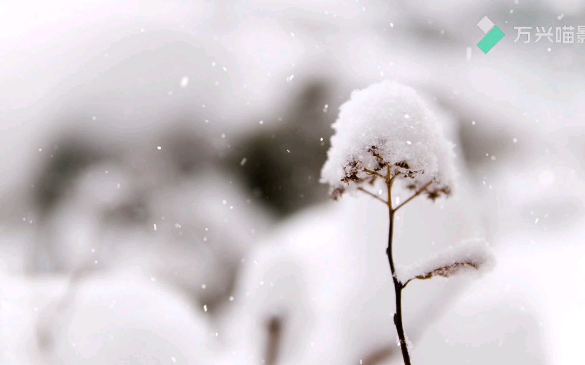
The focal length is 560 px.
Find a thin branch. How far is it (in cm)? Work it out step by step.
Position in the image: (414, 195)
Edge pixels: (394, 210), (432, 181)
Size in pixels = √((432 - 394)² + (210 - 181)²) = 48 px
True size ≈ 2.0 cm
Distance = focal length × true size / size in pixels = 560 × 2.0 / 48 = 23.3 cm
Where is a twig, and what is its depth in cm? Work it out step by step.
Position in the image: (393, 271)
Edge pixels: (388, 168), (404, 364)
Size in pixels = √((404 - 388)² + (364 - 168)²) = 197 px
True size ≈ 6.7 cm
Distance = focal length × true size / size in pixels = 560 × 6.7 / 197 = 19.0 cm
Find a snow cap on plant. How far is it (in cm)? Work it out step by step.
Position in the image: (388, 141)
Edge pixels: (332, 136), (453, 148)
Size in pixels = √((453 - 332)² + (148 - 136)²) = 122 px
True size ≈ 4.7 cm
Distance = focal length × true size / size in pixels = 560 × 4.7 / 122 = 21.6 cm
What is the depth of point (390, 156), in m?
0.20
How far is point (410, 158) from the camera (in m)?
0.20
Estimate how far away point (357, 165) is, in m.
0.21
